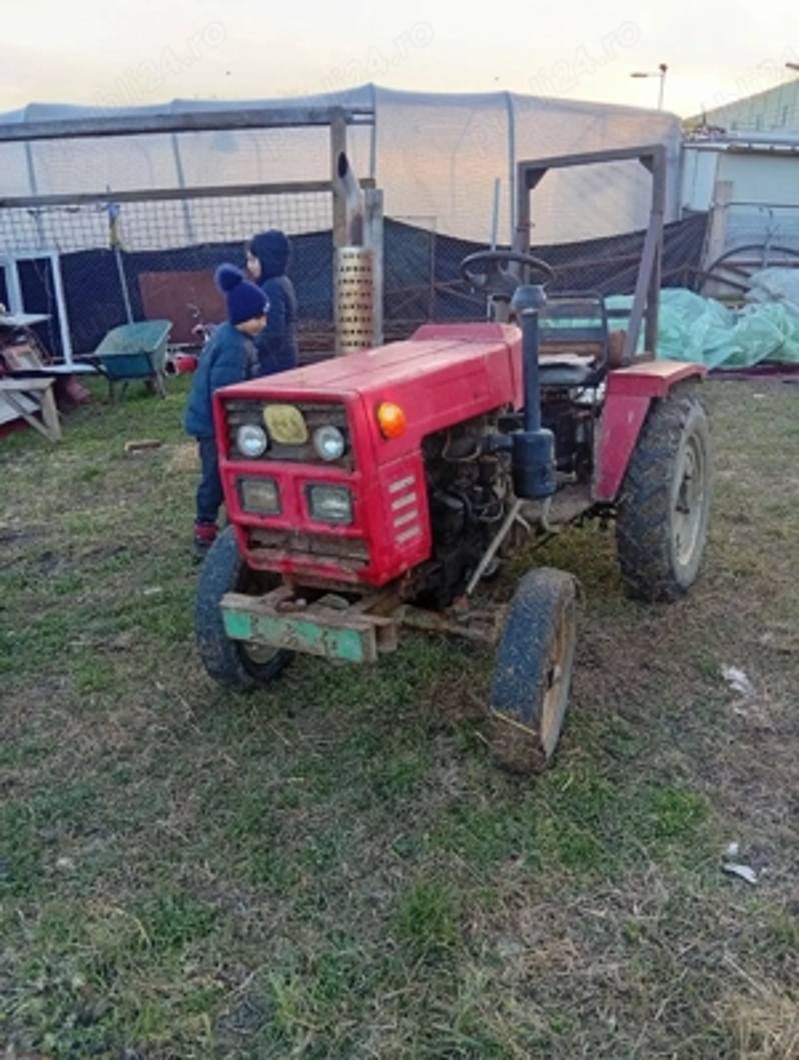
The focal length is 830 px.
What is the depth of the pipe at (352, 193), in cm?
257.6
